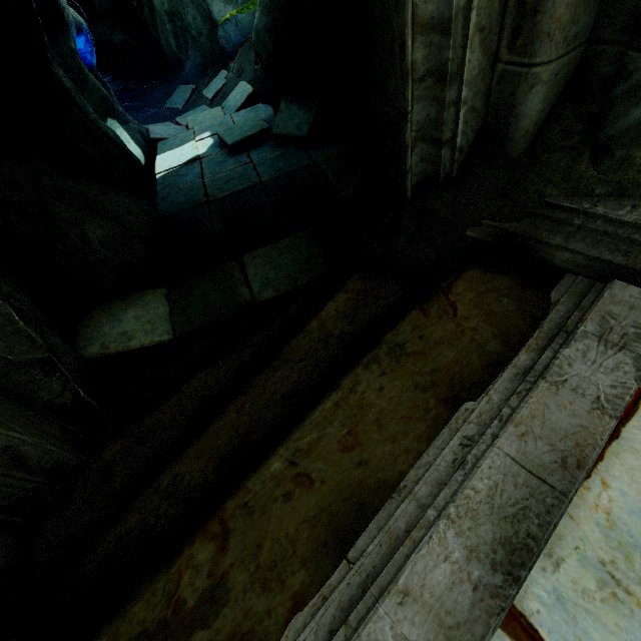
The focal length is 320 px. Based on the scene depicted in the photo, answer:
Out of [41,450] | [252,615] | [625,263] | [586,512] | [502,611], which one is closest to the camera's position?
[502,611]

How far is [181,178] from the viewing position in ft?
17.0

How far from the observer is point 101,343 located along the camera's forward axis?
2.77 metres

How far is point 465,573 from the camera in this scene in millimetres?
886

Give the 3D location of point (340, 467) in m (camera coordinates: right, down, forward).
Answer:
(0.08, 0.58, 1.26)

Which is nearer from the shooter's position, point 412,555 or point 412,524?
point 412,555

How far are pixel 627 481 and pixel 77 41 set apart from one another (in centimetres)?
871

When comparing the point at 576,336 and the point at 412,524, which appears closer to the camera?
the point at 412,524

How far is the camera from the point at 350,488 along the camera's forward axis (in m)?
1.21

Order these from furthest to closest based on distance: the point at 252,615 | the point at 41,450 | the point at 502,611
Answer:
the point at 41,450
the point at 252,615
the point at 502,611

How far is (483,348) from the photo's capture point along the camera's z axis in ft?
4.68

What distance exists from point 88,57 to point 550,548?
29.2 feet

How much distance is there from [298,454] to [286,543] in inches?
12.0

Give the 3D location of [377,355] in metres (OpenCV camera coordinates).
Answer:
(0.27, 0.16, 1.53)

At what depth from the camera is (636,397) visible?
1.09m

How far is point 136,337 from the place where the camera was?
9.36 ft

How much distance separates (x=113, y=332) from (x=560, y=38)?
3.40 meters

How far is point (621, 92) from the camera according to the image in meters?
1.19

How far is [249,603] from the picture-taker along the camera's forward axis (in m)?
1.07

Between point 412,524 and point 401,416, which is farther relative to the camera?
point 401,416

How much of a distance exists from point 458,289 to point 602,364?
0.66m

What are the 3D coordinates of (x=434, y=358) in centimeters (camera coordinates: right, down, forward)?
(52, 17, 145)

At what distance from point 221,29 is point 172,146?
3.02m
